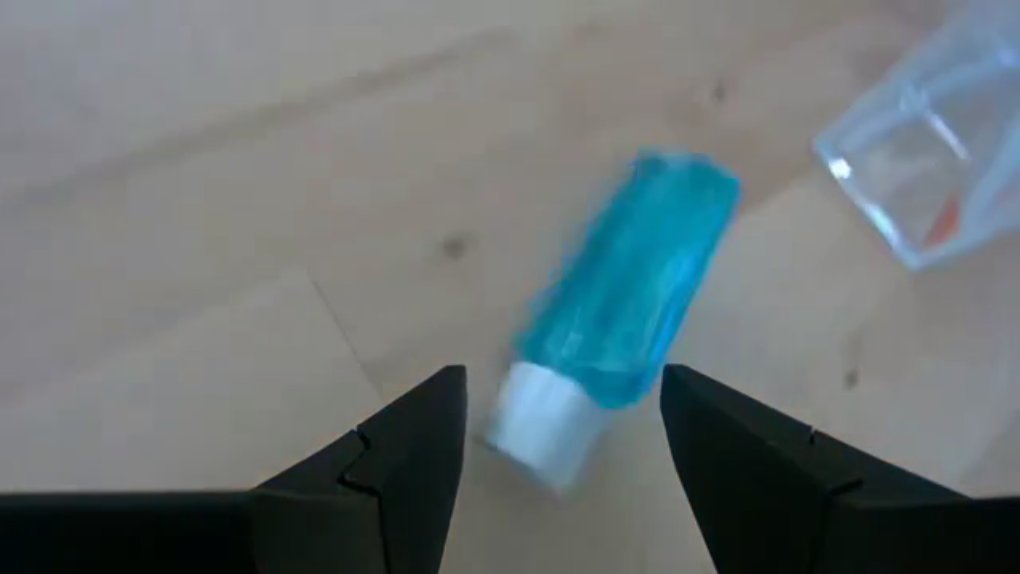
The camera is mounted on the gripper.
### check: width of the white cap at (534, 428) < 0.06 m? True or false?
true

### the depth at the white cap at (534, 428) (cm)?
It's about 11.4 cm away.

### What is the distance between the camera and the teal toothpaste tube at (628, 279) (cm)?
It's about 12.3 cm away.

